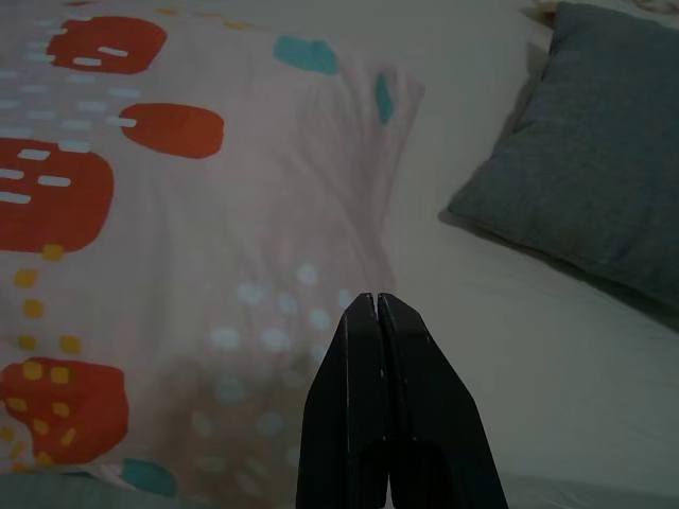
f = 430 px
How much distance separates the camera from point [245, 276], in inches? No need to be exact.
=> 9
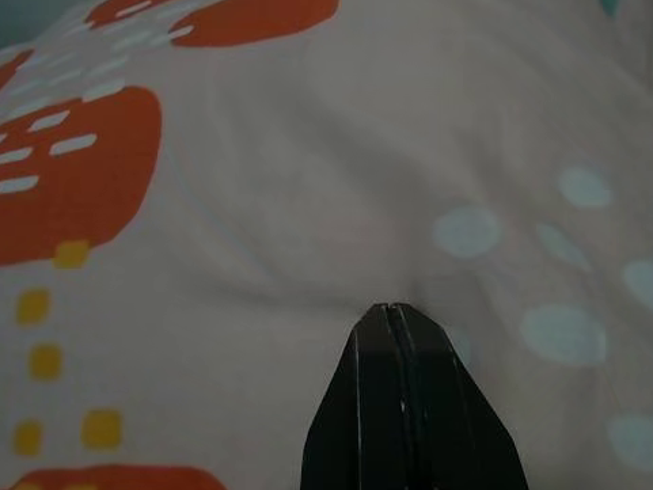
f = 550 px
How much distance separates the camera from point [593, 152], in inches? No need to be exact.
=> 5
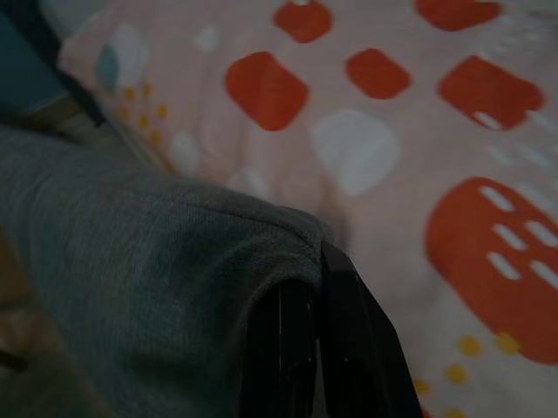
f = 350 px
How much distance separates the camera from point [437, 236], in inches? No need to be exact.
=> 8
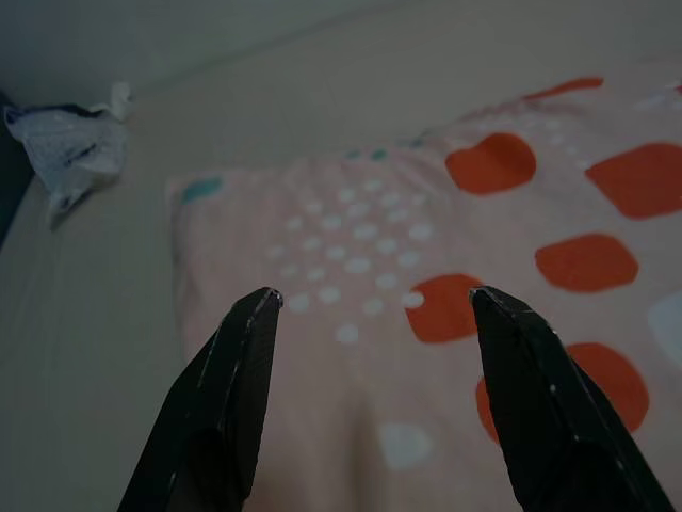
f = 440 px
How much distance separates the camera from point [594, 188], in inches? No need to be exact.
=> 11
